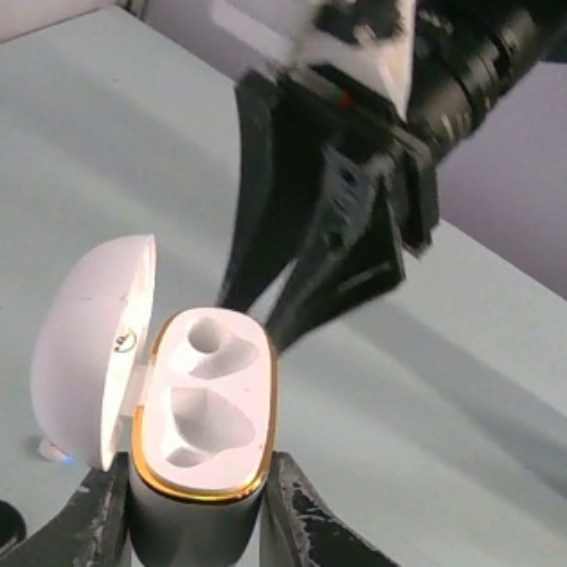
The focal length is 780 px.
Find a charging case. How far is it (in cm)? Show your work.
Position in the image: (177, 396)
Edge pixels: (71, 272), (254, 515)
Size in the image = √((254 - 71)² + (515 - 272)²) = 304 px
True size ≈ 5.2 cm
Depth = focal length × true size / size in the image = 780 × 5.2 / 304 = 13.3 cm
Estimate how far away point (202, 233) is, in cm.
68.3
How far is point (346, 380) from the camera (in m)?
0.62
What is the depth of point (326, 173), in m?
0.30
